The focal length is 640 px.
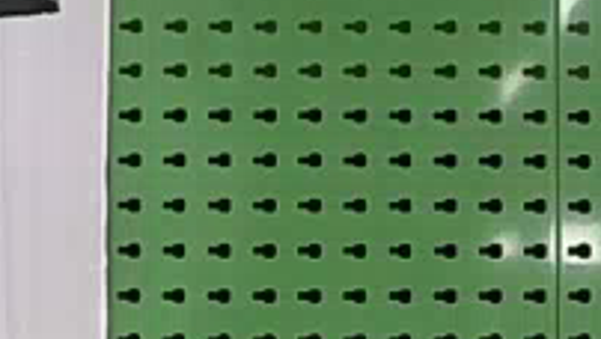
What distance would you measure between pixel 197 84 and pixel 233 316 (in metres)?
0.262

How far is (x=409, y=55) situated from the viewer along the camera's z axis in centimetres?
73.2

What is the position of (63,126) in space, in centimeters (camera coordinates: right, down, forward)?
(-25.2, -4.4, 72.6)

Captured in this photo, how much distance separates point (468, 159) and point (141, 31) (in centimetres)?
39.7

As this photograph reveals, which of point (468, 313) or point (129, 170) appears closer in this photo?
point (468, 313)

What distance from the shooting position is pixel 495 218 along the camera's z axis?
0.697 m

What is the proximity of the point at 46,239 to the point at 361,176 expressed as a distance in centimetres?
34.2

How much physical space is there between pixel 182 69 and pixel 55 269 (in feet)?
0.852

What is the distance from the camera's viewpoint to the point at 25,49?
723 millimetres

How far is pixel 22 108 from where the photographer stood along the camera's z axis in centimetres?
71.1

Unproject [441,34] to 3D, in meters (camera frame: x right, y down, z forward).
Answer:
(0.161, -0.151, 0.731)

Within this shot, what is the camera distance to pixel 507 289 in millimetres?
685

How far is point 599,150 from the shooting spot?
0.697 m

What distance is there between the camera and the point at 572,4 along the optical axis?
72.3cm

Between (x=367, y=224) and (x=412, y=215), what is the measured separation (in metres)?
0.051

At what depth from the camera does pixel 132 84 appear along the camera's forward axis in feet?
2.474

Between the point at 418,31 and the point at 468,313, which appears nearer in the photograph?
the point at 468,313

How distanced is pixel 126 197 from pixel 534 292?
1.541 ft

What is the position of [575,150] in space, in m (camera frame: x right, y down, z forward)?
(0.309, -0.022, 0.700)

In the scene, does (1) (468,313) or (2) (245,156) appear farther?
(2) (245,156)

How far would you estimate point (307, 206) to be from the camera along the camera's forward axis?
2.405 feet
